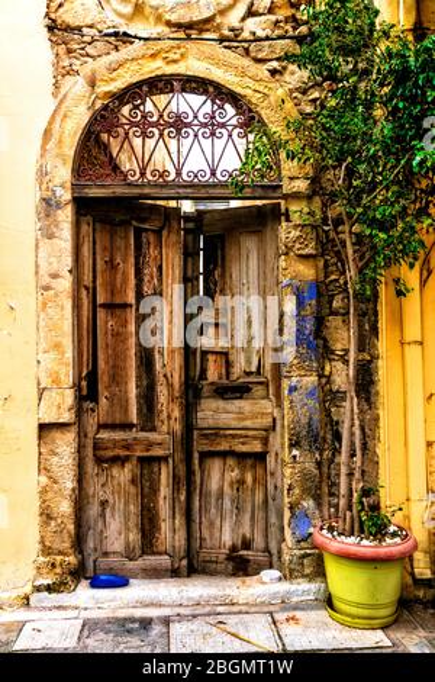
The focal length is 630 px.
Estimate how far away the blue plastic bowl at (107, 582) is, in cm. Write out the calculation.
Endpoints: (89, 581), (129, 581)
Physical size ≈ 25.7 cm
Size in pixels = 129 - 89 = 40 px
Depth = focal length × physical size / size in pixels = 630 × 25.7 / 40 = 404.8 cm
